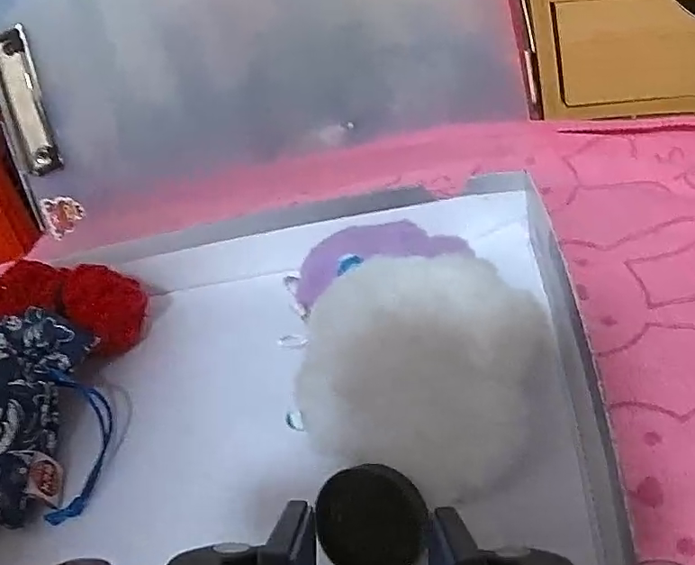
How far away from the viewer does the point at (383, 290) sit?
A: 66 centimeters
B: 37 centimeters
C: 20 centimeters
C
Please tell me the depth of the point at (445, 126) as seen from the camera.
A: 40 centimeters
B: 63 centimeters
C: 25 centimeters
A
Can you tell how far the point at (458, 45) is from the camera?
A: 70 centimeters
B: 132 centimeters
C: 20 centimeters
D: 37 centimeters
D
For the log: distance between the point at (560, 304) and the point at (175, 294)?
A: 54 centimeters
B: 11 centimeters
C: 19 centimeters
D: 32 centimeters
C
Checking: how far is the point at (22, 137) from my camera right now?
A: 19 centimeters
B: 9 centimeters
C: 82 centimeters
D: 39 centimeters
D
